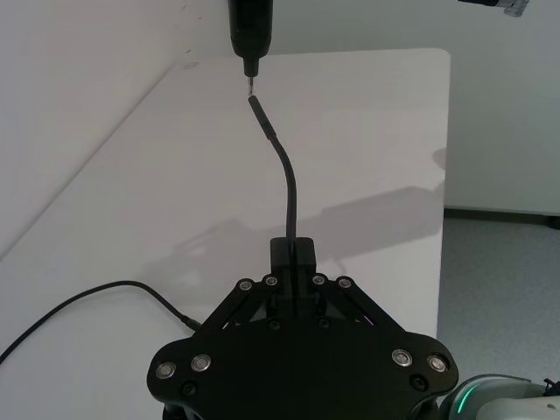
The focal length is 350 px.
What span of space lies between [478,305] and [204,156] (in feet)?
3.73

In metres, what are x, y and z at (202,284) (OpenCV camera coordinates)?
(-0.077, 0.073, 0.344)

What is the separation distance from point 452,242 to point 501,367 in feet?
1.61

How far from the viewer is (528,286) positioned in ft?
4.02

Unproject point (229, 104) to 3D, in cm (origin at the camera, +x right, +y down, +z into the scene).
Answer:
(-8.9, -19.3, 62.1)

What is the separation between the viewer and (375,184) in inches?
16.00

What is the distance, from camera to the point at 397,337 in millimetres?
109

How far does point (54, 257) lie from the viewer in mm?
388

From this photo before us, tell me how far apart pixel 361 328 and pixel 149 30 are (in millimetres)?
750

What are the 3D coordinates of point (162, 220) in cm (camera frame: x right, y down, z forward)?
(-14.1, 1.1, 41.6)

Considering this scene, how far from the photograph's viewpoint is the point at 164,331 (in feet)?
1.02

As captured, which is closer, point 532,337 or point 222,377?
point 222,377

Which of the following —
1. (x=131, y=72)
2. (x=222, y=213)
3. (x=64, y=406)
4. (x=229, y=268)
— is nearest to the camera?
(x=64, y=406)

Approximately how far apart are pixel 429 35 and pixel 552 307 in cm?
99.3

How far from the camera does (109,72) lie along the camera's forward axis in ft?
1.94

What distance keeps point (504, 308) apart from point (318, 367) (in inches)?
53.45

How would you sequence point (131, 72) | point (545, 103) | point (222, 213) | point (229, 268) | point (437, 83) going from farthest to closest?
point (545, 103), point (131, 72), point (437, 83), point (222, 213), point (229, 268)

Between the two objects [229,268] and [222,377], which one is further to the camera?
[229,268]

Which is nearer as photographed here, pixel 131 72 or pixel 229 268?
pixel 229 268

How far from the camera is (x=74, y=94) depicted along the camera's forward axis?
0.53 metres

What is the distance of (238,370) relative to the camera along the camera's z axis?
99 millimetres

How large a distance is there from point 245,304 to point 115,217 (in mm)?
348

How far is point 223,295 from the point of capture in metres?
0.33
